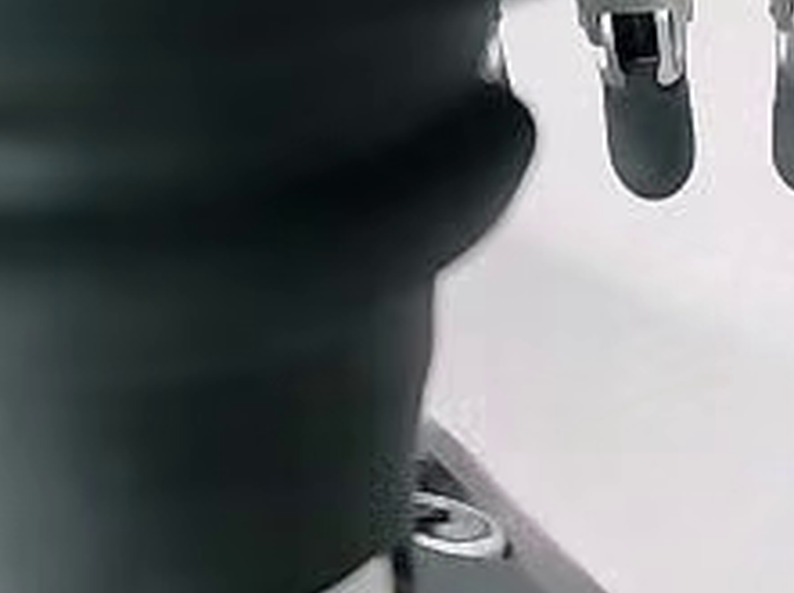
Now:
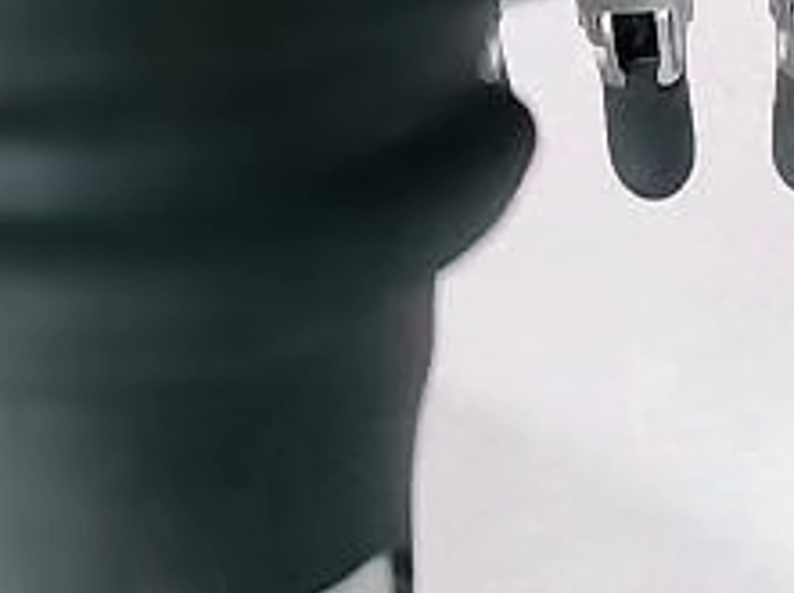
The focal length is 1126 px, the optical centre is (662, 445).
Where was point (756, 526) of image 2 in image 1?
out of view
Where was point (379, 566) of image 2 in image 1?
on the gripper
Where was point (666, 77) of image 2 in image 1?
on the gripper
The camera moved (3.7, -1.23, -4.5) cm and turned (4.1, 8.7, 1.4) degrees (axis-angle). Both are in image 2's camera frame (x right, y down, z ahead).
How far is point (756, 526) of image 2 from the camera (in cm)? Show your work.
Match in image 1: out of view, so can't triangulate
Depth by eye ≈ 64.7 cm
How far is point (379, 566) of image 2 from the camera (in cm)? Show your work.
Match in image 1: it moves with the camera, so can't triangulate
Depth by eye ≈ 6.6 cm
